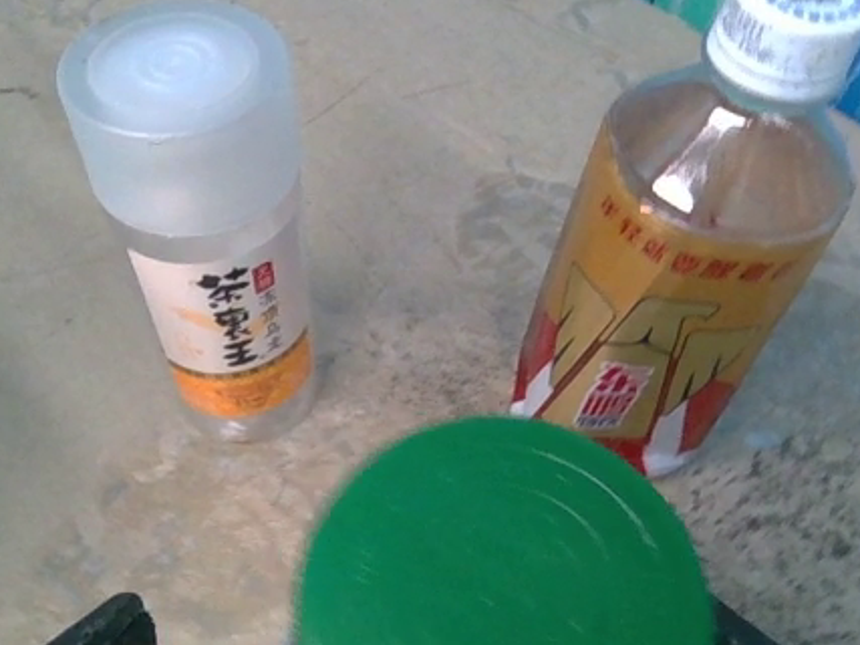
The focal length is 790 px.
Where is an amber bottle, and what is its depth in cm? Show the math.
Location: (677, 287)
Edges: (592, 145), (819, 259)
Span in the image = sqrt((819 - 592)^2 + (259 - 145)^2) = 254 px
Physical span: about 6.4 cm
Distance = focal length * physical span / span in the image = 790 * 6.4 / 254 = 19.9 cm
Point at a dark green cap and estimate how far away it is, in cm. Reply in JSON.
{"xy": [500, 619], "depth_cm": 7.1}
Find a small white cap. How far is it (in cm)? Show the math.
Location: (788, 21)
Edges: (722, 4), (852, 62)
Span in the image = sqrt((852 - 722)^2 + (62 - 4)^2) = 142 px
Physical span: about 3.0 cm
Distance = focal length * physical span / span in the image = 790 * 3.0 / 142 = 16.7 cm
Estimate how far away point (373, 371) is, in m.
0.326
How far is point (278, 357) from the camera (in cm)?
26.7
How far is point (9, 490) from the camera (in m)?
0.292
